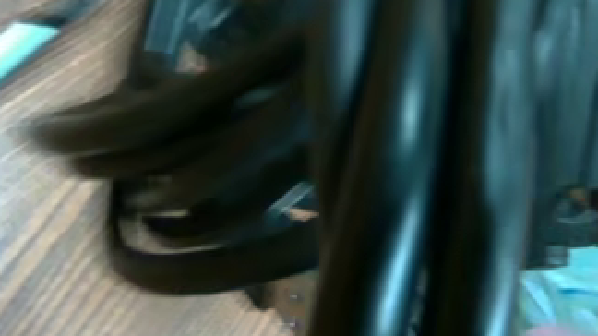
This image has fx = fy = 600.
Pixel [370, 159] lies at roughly 7 centimetres from the camera.
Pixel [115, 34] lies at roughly 41 centimetres from the camera.
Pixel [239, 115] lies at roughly 12 centimetres from the camera.
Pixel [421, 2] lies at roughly 7 centimetres from the camera.
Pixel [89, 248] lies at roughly 37 centimetres from the camera.
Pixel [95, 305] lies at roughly 37 centimetres from the camera.
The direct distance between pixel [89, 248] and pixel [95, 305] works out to 3 centimetres.
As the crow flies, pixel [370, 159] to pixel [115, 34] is 38 centimetres.
